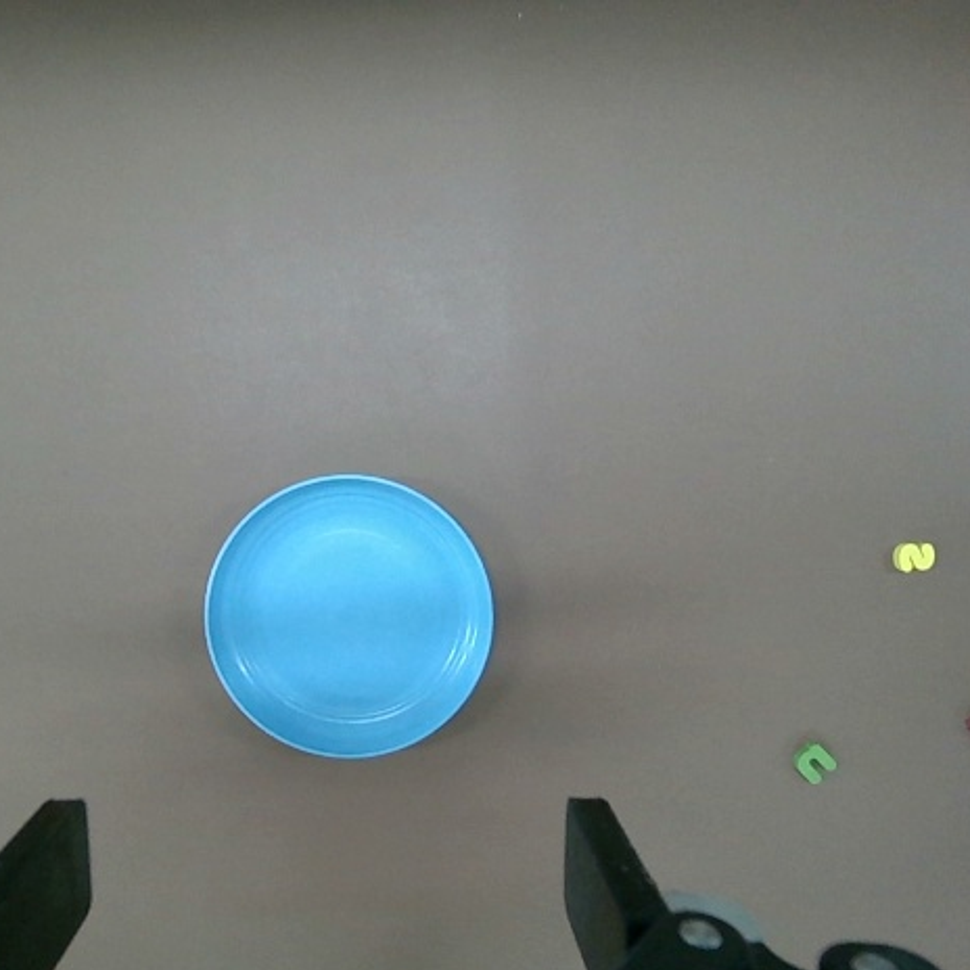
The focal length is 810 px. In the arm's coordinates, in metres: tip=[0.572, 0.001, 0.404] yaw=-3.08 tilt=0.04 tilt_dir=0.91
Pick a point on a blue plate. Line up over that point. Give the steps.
Blue plate: pixel (348, 615)
Where the gripper would land: (382, 530)
Offset right in the picture: about -0.026 m
Offset up in the picture: about -0.061 m
Picture right, in the arm's axes = (cos(yaw), sin(yaw)) = (cos(-3.08), sin(-3.08)) = (-0.998, -0.062)
Picture up, in the arm's axes = (-sin(yaw), cos(yaw)) = (0.062, -0.998)
Move = offset right * picture right + offset up * picture up = -0.026 * (-0.998, -0.062) + (-0.061) * (0.062, -0.998) = (0.022, 0.062) m
Goal = tip + move = (0.572, 0.001) + (0.022, 0.062) = (0.594, 0.063) m
Distance to move = sqrt(0.022^2 + 0.062^2) = 0.066 m
Already lined up (within 0.02 m)? 0.066 >= 0.02, so no
